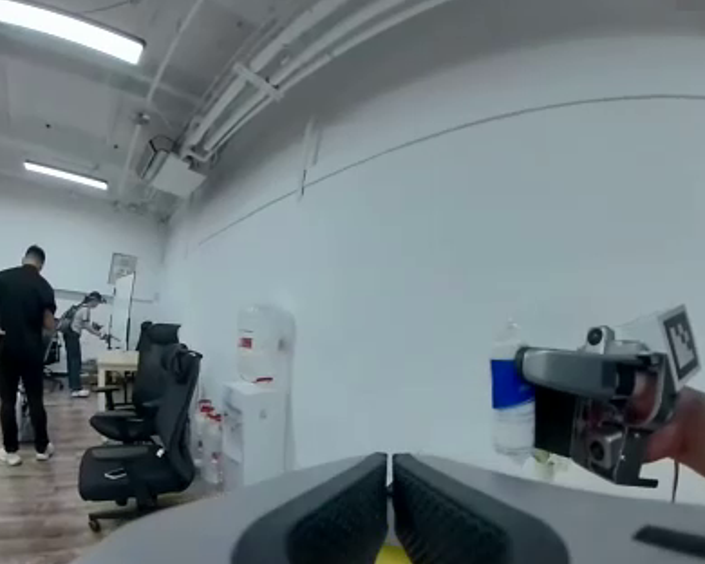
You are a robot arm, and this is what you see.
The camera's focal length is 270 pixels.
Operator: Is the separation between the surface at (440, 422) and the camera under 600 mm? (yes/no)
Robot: No
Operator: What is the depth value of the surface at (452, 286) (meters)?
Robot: About 1.040 m
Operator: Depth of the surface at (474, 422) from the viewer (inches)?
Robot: About 33.5 in
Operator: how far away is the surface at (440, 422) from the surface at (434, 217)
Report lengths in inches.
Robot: About 33.9 in
